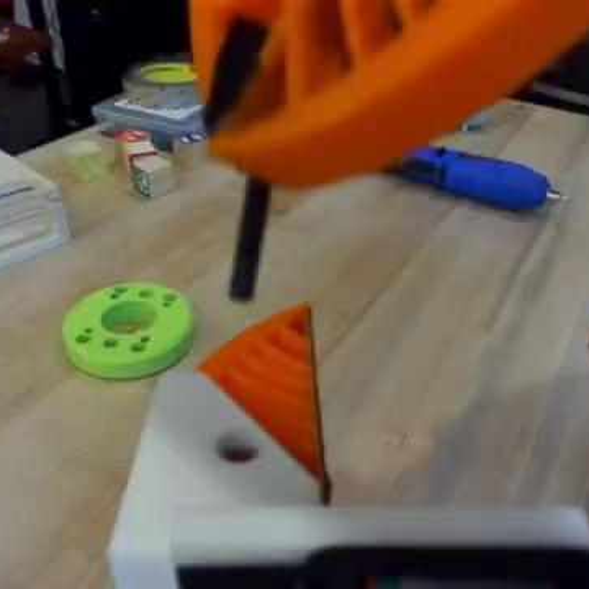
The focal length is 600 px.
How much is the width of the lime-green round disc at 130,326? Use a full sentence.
The width across the lime-green round disc at 130,326 works out to 8.7 cm.
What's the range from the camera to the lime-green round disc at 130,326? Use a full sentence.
The lime-green round disc at 130,326 appears at a camera distance of 43.7 cm.
